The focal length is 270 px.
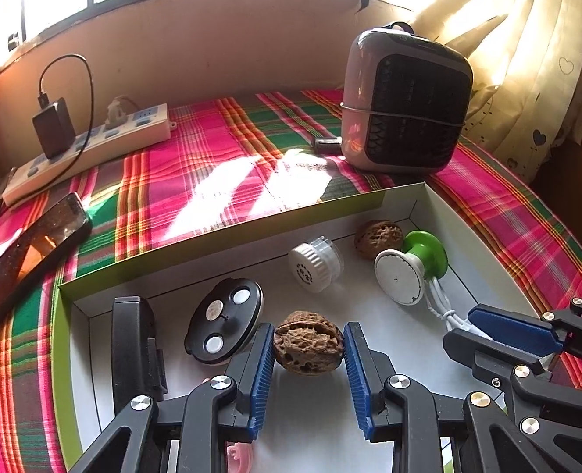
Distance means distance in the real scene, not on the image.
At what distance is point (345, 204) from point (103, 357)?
166 millimetres

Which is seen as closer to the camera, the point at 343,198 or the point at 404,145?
the point at 343,198

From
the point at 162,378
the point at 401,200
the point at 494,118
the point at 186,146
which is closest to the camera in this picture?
the point at 162,378

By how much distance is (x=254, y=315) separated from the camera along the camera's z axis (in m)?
0.114

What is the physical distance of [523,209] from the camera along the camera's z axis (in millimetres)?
234

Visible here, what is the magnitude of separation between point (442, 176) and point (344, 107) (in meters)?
0.134

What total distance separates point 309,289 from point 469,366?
0.311 ft

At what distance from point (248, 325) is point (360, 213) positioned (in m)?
0.100

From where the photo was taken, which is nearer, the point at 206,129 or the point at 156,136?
the point at 156,136

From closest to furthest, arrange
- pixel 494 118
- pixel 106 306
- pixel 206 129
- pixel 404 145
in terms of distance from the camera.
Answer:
pixel 106 306 < pixel 404 145 < pixel 206 129 < pixel 494 118

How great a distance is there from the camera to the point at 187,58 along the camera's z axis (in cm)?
33.5

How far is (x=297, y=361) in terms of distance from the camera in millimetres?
100

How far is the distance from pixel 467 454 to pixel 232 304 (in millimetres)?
111

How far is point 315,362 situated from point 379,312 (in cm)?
5.8

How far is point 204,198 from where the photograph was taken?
0.661 feet

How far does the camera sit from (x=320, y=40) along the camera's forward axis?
37.2 cm

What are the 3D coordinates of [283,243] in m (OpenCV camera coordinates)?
(-0.005, 0.004, 0.155)

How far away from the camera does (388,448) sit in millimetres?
91

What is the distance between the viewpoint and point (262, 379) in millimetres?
81

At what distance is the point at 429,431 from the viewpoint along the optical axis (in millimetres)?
49

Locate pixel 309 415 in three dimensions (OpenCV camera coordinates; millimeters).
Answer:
(8, 81, 103)

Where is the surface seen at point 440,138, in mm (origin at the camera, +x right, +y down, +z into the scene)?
(131, -91, 204)

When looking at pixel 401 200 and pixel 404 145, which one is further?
pixel 404 145
